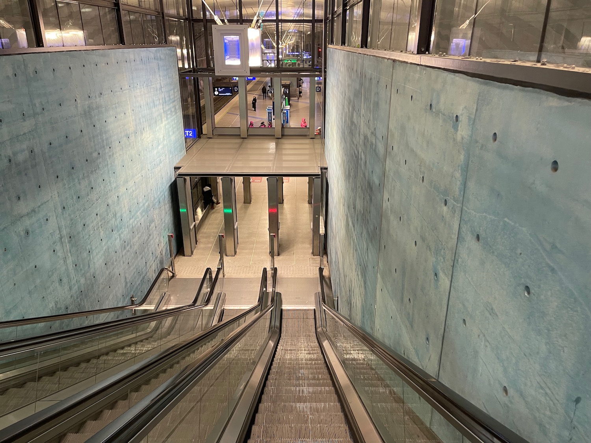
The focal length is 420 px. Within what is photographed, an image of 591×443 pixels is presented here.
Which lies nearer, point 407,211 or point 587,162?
point 587,162

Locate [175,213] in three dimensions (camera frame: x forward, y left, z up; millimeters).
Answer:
(12859, 3690, 243)

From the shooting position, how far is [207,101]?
16.7 meters

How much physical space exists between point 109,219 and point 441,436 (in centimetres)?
748

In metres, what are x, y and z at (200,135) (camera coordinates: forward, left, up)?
(17.16, 3.90, 3.54)

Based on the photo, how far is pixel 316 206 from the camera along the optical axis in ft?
42.4

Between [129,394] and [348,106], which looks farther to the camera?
[348,106]

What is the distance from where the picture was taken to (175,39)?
1402cm

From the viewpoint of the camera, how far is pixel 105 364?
421cm

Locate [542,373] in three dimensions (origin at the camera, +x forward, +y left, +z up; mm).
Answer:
(1471, -871, -538)

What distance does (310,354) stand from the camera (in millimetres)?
5684

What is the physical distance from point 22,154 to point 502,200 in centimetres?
575

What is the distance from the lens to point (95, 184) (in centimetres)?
760

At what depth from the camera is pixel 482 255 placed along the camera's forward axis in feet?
6.28

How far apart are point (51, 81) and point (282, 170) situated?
7.63 metres

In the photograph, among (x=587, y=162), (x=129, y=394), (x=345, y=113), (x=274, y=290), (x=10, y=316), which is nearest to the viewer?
(x=587, y=162)

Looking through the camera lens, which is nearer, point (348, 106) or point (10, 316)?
point (10, 316)

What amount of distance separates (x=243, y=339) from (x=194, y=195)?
11.9 meters

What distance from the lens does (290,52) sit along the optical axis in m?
16.9

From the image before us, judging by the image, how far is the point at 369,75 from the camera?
495 centimetres

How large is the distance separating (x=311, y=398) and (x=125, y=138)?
7423mm

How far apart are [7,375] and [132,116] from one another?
7418 mm

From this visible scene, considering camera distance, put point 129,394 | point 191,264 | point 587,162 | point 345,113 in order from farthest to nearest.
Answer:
point 191,264 > point 345,113 > point 129,394 > point 587,162
